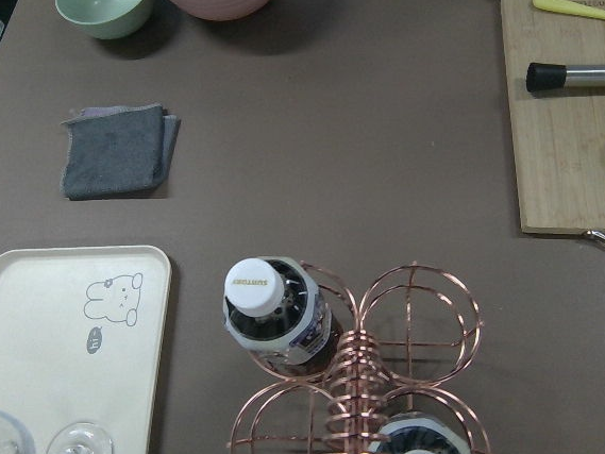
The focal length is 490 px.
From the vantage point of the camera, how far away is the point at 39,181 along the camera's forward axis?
62.4 cm

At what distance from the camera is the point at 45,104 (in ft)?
2.214

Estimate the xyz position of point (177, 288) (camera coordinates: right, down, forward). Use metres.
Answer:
(-0.136, 0.067, 0.540)

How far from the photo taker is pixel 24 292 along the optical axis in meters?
0.561

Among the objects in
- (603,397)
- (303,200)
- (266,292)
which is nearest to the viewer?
(266,292)

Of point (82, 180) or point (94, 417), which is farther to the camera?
point (82, 180)

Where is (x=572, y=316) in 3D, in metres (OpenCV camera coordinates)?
(0.261, 0.086, 0.470)

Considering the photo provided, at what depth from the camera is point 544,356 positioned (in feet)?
1.504

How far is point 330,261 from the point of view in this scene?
1.734 ft

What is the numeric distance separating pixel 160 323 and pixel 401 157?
323mm

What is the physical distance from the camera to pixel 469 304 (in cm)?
48.8

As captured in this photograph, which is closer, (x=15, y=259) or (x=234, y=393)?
(x=234, y=393)

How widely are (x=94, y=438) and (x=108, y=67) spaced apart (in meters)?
0.475

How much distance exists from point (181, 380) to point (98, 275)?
15.7 centimetres

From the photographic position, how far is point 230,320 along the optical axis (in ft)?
1.171

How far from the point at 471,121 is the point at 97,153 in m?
0.453

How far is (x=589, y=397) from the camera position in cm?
43.9

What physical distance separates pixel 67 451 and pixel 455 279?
16.22 inches

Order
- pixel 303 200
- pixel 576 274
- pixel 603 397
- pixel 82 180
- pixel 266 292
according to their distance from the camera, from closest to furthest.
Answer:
pixel 266 292 < pixel 603 397 < pixel 576 274 < pixel 303 200 < pixel 82 180

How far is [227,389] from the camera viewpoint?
48.8cm

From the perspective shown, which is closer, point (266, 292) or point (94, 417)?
point (266, 292)

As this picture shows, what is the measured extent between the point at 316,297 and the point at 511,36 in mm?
446

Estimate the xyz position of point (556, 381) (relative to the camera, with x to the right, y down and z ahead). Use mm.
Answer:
(235, 143, 448)
